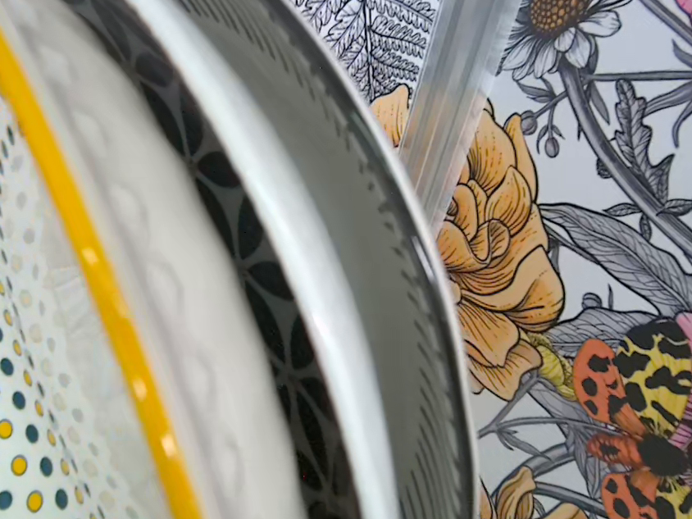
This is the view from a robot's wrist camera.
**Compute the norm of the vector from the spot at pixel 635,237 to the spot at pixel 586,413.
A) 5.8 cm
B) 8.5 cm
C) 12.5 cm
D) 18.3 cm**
C) 12.5 cm

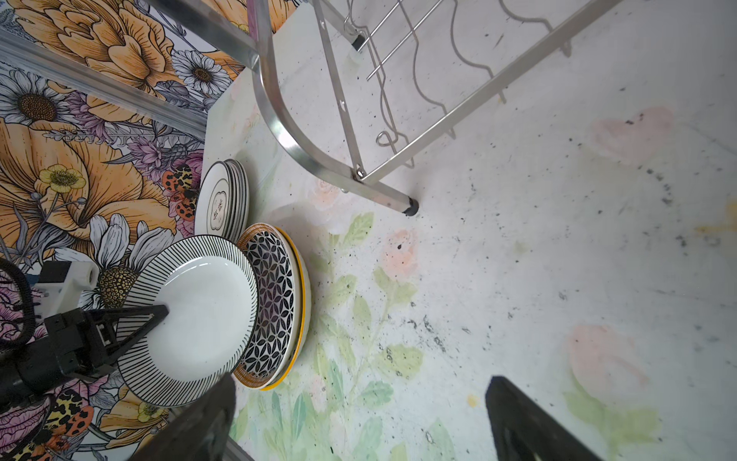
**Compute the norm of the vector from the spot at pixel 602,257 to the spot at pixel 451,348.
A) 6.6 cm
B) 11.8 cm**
B) 11.8 cm

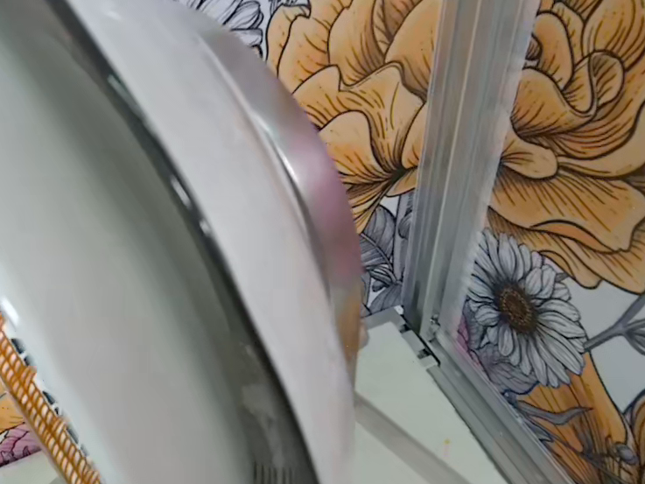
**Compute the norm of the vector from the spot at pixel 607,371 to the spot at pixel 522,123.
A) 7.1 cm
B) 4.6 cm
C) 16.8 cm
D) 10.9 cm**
C) 16.8 cm

